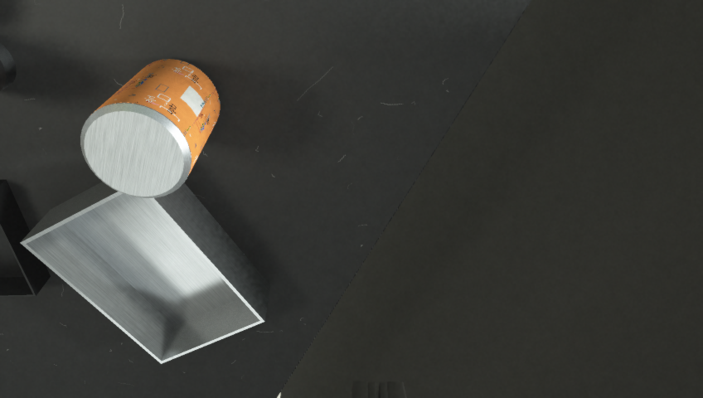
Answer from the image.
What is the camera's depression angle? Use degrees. 57
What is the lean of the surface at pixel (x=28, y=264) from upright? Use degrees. 0
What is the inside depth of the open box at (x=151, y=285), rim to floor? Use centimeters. 5.1
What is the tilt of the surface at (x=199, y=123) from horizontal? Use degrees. 90
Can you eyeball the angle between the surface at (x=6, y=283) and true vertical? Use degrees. 0
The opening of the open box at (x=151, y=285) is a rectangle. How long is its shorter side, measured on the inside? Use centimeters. 13.0
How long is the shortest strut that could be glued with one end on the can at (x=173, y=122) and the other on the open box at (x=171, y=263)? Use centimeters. 2.2
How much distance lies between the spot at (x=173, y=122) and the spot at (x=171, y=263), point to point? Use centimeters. 24.2
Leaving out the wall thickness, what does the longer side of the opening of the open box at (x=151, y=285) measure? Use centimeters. 18.9
